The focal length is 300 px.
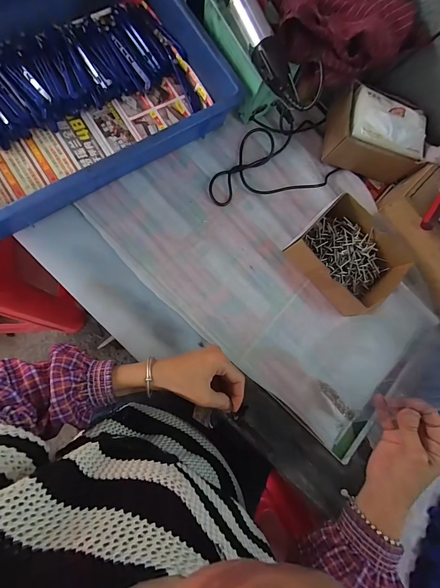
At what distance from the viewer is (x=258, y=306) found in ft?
1.564

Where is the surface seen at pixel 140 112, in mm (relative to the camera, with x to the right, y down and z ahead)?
(-127, -292, 477)

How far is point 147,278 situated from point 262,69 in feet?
1.068

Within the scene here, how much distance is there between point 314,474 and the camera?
1.494 ft

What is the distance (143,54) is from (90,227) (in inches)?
11.74

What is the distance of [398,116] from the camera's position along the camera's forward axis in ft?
1.507

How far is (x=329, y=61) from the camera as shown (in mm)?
428

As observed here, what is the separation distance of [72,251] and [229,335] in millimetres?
260

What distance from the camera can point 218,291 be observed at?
465mm

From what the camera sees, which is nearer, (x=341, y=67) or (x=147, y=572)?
(x=147, y=572)

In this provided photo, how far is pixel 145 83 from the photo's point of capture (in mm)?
463

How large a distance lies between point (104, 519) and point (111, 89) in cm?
54.2

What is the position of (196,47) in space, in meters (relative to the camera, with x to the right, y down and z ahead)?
(-0.035, -0.377, 0.454)

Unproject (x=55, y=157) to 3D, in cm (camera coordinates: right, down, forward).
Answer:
(-24.3, -20.2, 43.7)

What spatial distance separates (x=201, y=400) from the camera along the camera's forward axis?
1.149ft

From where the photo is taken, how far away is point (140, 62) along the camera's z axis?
472 mm

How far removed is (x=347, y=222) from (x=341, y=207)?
0.089 ft

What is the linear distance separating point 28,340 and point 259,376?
824 millimetres

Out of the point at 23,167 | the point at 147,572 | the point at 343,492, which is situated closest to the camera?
the point at 147,572

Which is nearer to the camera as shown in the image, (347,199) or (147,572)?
(147,572)

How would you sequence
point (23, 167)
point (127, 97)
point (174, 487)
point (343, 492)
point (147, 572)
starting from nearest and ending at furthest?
point (147, 572)
point (174, 487)
point (343, 492)
point (23, 167)
point (127, 97)

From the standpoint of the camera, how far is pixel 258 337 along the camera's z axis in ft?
1.536

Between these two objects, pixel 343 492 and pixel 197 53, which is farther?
pixel 197 53
